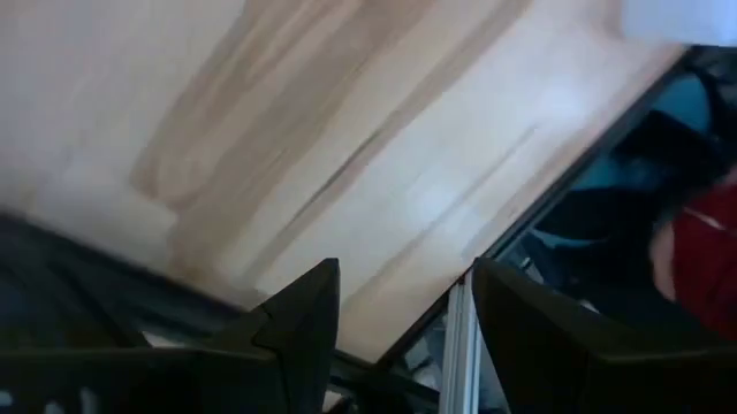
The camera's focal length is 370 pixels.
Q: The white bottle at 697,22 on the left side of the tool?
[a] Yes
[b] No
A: [b] No
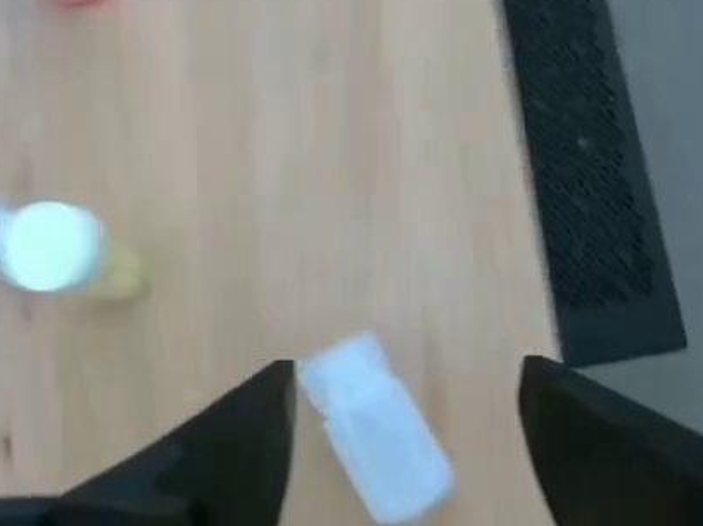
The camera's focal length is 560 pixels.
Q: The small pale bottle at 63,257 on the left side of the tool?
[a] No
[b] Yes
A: [b] Yes
